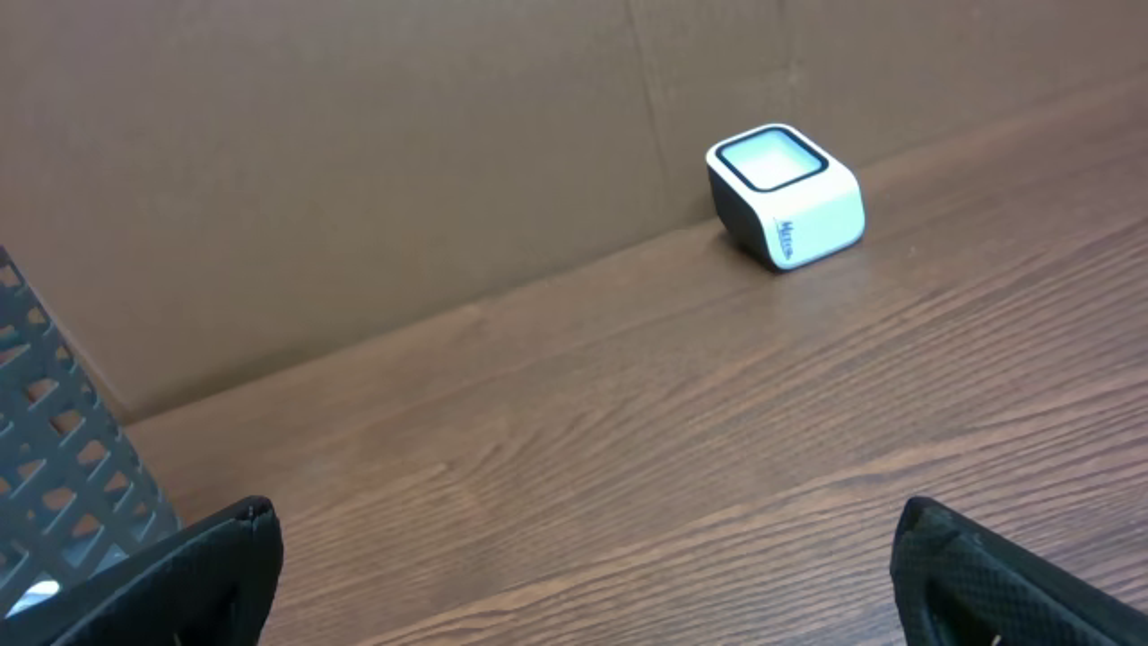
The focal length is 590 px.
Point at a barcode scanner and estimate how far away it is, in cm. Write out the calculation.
Pixel: (786, 194)
Edge pixels: (719, 220), (849, 168)
Span in the image = √((849 - 719)² + (220 - 168)²) = 140 px
Actual span ≈ 11.8 cm
Distance from the camera = focal length · actual span / span in the image = 590 · 11.8 / 140 = 49.7 cm
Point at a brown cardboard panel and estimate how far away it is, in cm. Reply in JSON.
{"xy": [359, 162], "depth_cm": 57.5}
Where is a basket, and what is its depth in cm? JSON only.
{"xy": [65, 471], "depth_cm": 27.8}
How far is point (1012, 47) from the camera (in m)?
0.605
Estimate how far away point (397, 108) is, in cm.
55.8
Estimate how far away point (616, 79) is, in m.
0.570
